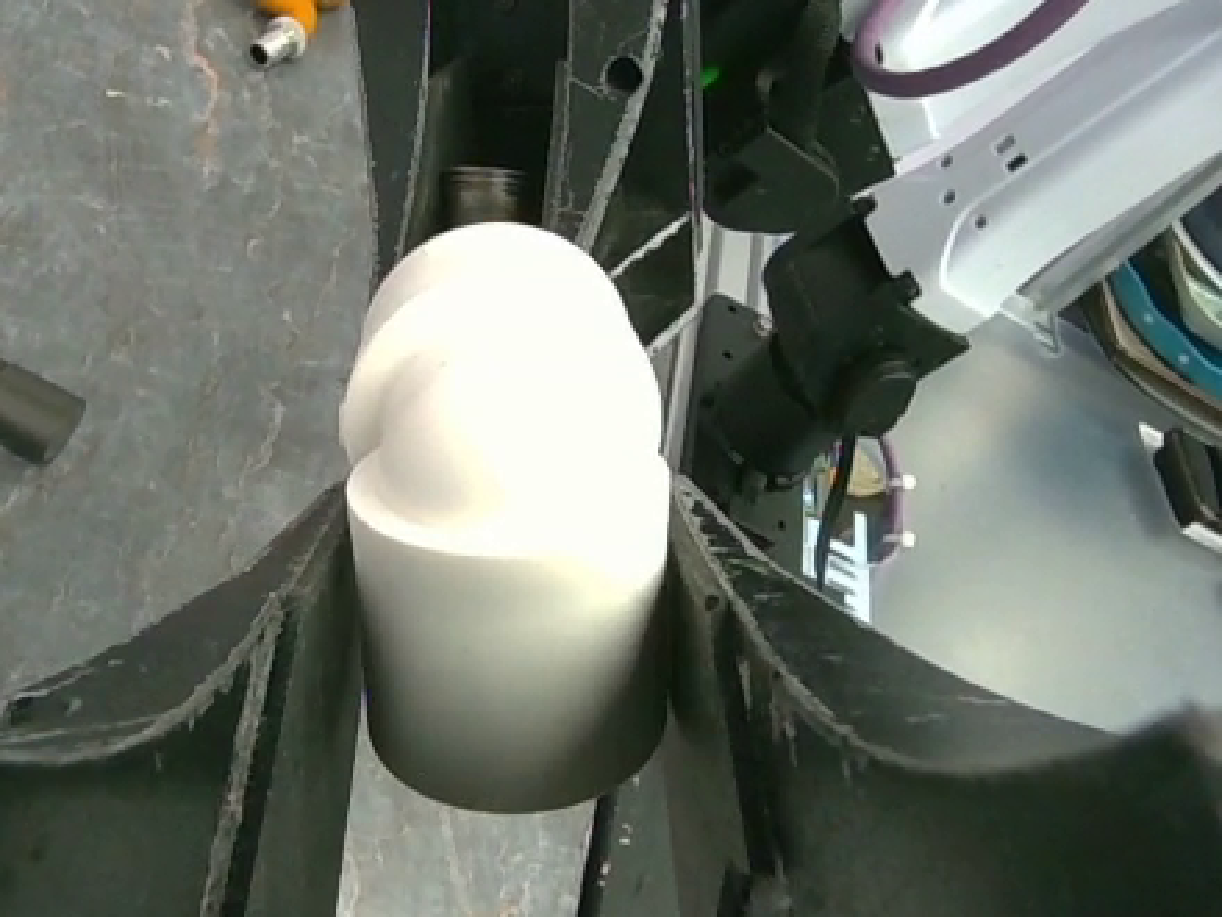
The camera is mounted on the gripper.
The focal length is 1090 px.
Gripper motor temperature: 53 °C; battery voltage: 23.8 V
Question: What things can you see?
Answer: I can see a white pipe-like piece, black gripper jaws, a grey work surface, a small orange item with a metal end, a purple cable and a white and black machine part.

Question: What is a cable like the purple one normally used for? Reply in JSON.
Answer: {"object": "cable", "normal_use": "carrying power or signals"}

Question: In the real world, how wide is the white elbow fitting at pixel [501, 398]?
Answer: around 3.5 cm

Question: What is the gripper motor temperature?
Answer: The gripper motor temperature is 53 °C.

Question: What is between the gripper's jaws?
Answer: A smooth white pipe-like piece is between the black jaws.

